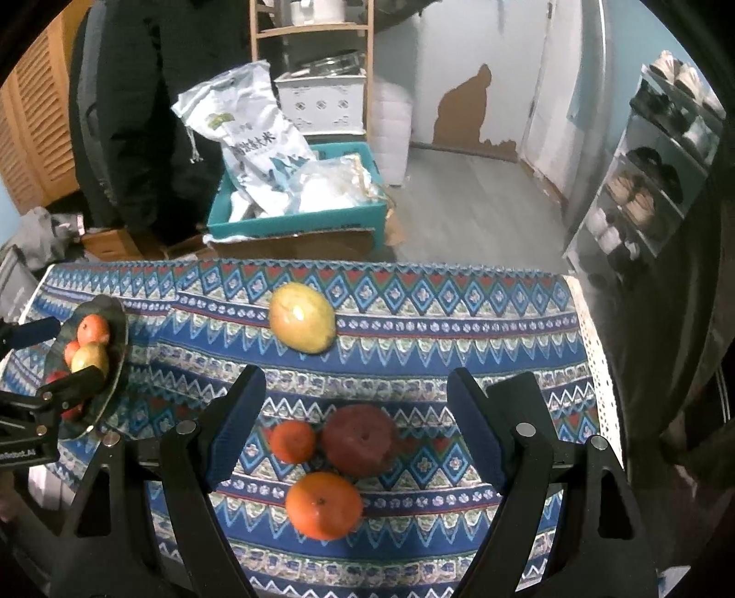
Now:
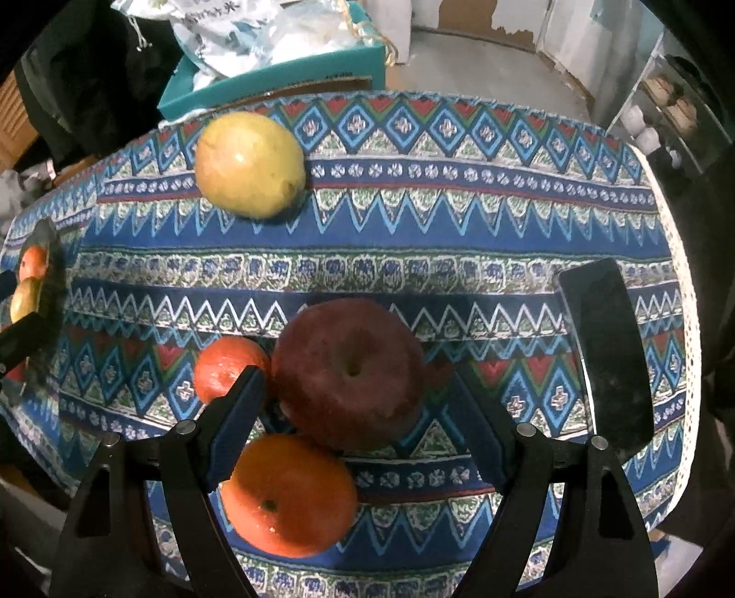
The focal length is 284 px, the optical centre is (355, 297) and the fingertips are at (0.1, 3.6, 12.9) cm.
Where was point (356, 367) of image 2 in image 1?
[367, 436]
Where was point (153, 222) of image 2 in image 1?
[225, 337]
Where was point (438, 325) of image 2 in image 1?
[408, 418]
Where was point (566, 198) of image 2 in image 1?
[500, 334]
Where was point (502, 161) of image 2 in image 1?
[457, 315]
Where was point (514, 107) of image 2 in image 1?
[471, 270]
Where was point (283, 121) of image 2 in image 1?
[319, 283]
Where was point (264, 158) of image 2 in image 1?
[317, 322]
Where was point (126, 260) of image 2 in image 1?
[204, 360]
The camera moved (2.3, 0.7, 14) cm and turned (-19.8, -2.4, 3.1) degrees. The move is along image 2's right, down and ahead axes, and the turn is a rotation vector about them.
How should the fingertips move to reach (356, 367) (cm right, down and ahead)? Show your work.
In image 1: (367, 436)
Lens distortion: too large to triangulate
Estimated depth ~ 10.5 cm
Right of the camera = (x - centre x) * depth / focal length = (356 - 355) * 10.5 / 284 = 0.0 cm
Down from the camera = (y - centre y) * depth / focal length = (367 - 297) * 10.5 / 284 = 2.6 cm
Offset = (right, down, depth) - fingertips = (0.0, 2.6, 10.5) - (0.1, 3.6, 12.9) = (-0.1, -1.0, -2.4) cm
Between the fingers? maybe
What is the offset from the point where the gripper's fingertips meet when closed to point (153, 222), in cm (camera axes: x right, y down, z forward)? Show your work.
In image 1: (225, 337)
Lens distortion: too large to triangulate
Estimated depth ~ 18.9 cm
Right of the camera ~ -17.1 cm
Down from the camera ~ -6.3 cm
Offset = (right, down, depth) - fingertips = (-17.1, -6.3, 18.9) - (0.1, 3.6, 12.9) = (-17.2, -9.9, 6.0) cm
Between the fingers? no
